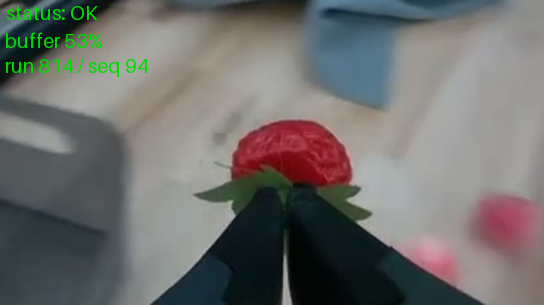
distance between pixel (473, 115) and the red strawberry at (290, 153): 25.8 centimetres
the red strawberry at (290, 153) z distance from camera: 13.7 centimetres
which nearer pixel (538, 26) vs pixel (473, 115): pixel (473, 115)
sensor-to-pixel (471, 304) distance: 6.4 centimetres
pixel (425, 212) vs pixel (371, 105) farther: pixel (371, 105)
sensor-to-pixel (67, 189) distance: 25.9 centimetres
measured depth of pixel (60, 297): 24.9 centimetres
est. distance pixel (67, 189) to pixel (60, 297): 5.3 centimetres
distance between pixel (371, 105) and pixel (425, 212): 8.4 centimetres
